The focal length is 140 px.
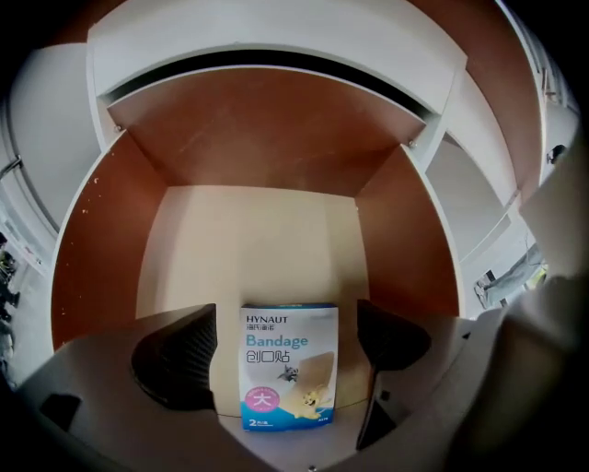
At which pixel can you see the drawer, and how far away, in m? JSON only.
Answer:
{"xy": [244, 231], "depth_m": 0.150}

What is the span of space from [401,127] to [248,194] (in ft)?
0.58

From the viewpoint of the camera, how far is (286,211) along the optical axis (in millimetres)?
166

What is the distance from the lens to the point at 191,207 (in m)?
0.15

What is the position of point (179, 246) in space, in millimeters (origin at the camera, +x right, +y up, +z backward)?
(-128, -11, -133)

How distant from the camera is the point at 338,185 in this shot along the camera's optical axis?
166 millimetres

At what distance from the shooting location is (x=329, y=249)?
0.16 meters

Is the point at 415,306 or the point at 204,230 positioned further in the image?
the point at 204,230

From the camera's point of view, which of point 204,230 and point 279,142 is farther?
point 204,230

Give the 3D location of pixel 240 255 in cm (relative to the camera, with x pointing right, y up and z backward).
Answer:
(-5.5, -2.0, -14.2)

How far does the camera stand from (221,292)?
0.13 m

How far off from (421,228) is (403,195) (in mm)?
36

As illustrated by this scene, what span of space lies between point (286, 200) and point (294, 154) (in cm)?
5.7

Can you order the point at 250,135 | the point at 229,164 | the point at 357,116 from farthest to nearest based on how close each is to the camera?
the point at 229,164 > the point at 250,135 > the point at 357,116

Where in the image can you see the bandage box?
(288, 364)

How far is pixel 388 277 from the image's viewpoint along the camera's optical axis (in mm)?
126

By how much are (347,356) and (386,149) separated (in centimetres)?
22.7

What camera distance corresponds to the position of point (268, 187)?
17.0cm

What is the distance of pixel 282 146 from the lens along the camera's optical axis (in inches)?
4.62
